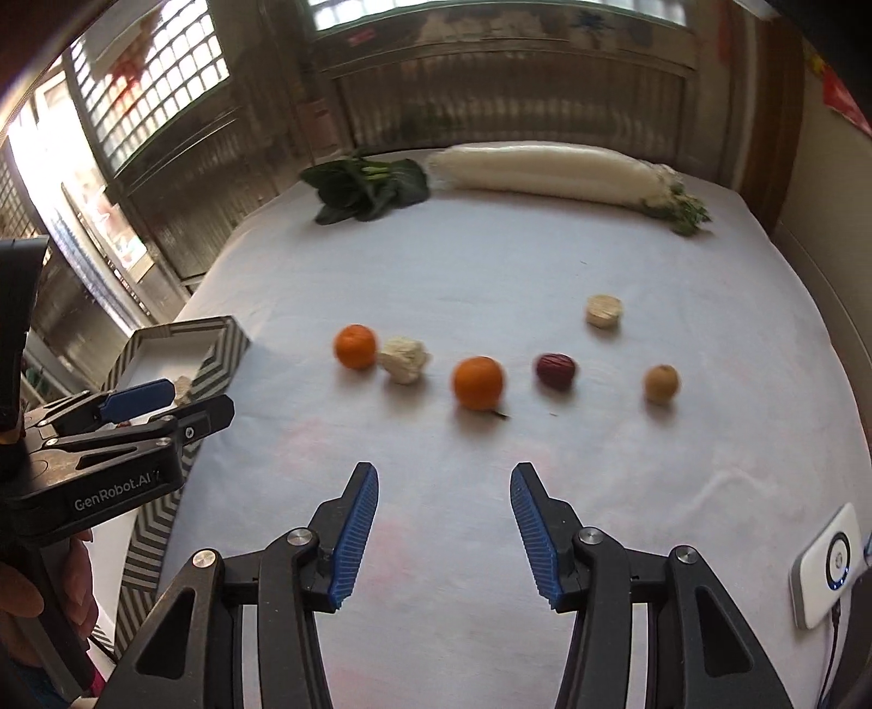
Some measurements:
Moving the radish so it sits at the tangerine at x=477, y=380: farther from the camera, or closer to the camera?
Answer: Closer
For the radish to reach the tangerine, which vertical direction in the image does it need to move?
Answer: Down
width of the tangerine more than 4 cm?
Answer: No
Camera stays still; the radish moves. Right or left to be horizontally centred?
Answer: Left
